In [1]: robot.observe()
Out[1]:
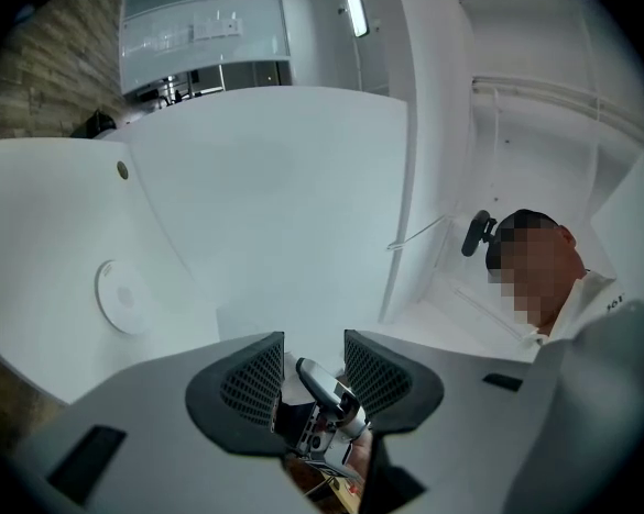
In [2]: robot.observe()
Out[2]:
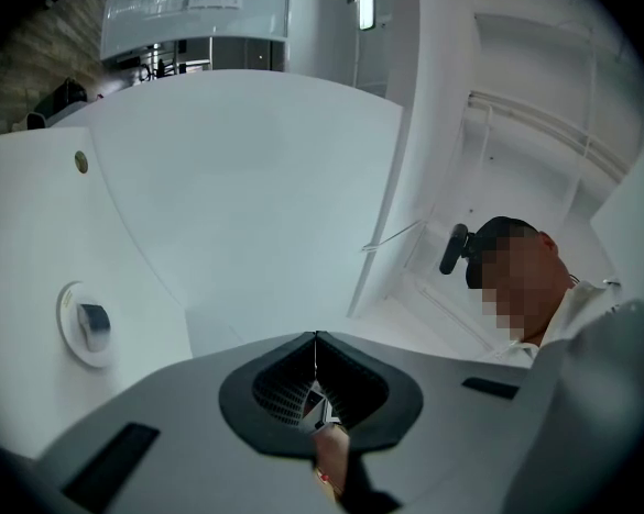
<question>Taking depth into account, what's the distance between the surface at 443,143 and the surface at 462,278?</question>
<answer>1663 millimeters</answer>
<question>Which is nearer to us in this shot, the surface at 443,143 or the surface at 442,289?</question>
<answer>the surface at 443,143</answer>
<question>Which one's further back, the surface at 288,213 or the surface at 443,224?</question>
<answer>the surface at 443,224</answer>
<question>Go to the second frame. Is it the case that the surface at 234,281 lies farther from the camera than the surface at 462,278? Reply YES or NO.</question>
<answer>NO</answer>
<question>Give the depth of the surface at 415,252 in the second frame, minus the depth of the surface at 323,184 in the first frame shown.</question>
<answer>1436 millimeters</answer>
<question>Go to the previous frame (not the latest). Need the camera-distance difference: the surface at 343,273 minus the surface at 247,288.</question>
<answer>362 millimeters</answer>
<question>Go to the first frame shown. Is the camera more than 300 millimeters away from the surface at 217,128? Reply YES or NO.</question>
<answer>YES</answer>
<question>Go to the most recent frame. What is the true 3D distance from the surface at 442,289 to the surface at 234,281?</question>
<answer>2550 millimeters</answer>
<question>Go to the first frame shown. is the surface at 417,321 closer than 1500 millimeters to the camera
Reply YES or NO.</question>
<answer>NO</answer>
